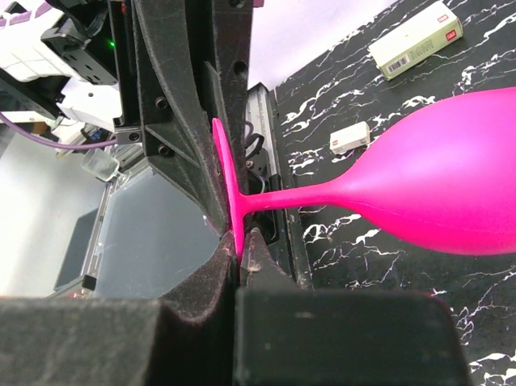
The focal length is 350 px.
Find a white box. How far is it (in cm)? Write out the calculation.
Pixel: (433, 28)
Edge pixels: (404, 21), (427, 57)
Apparent size = sqrt((427 - 404)**2 + (57 - 21)**2) = 43 px
True size ~ 6.4 cm
Distance from the camera = focal length * true size / apparent size = 350 * 6.4 / 43 = 52.1 cm
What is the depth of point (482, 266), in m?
0.33
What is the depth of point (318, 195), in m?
0.15
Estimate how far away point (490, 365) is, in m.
0.29
